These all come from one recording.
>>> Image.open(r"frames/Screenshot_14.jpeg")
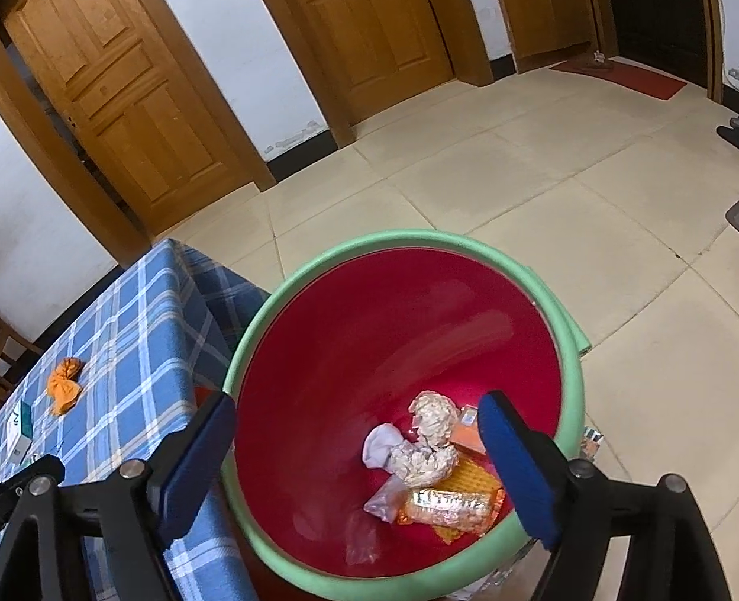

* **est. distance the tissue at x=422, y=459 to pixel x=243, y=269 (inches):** 45.4
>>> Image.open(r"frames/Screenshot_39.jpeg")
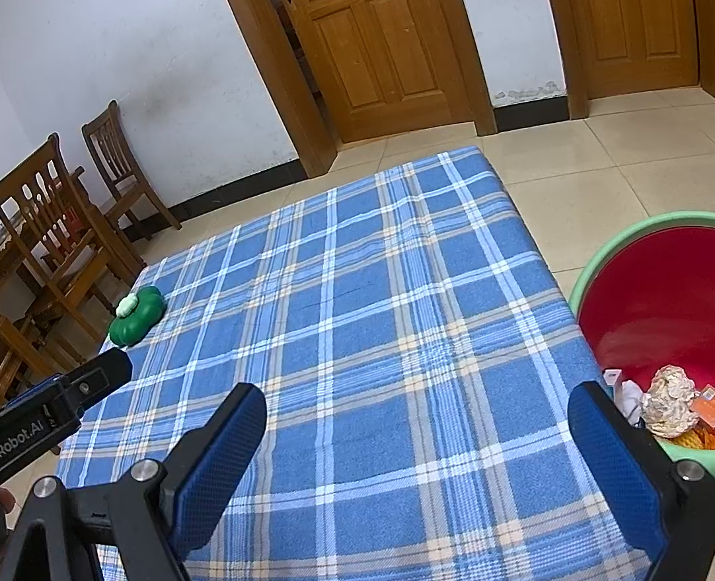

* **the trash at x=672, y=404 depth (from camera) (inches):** 13.5
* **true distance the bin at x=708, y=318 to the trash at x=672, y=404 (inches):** 4.2
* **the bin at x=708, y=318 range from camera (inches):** 12.3
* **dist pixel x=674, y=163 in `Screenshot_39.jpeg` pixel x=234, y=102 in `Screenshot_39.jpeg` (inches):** 78.4
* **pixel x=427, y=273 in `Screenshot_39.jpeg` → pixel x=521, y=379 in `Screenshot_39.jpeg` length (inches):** 5.3
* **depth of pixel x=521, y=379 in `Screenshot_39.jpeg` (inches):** 9.2
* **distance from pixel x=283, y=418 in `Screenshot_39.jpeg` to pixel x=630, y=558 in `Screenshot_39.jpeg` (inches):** 9.6
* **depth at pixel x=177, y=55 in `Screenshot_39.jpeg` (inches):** 65.7
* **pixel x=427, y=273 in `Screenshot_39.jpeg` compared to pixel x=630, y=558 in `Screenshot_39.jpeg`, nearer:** pixel x=630, y=558 in `Screenshot_39.jpeg`
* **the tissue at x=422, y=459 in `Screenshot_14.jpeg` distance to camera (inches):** 13.9
